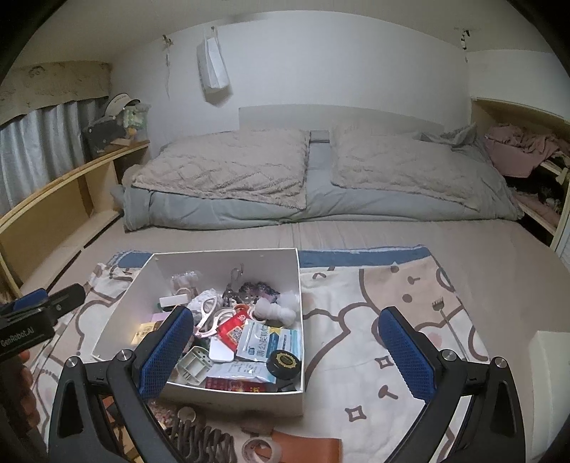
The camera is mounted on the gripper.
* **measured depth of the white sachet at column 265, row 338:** 31.4cm
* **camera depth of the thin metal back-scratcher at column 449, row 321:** 33.6cm
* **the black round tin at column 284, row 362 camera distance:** 27.1cm
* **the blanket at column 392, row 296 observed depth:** 42.4cm
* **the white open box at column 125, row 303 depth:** 29.8cm
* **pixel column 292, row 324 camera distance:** 36.7cm
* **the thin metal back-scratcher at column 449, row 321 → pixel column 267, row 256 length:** 39.3cm
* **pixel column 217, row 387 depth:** 25.1cm
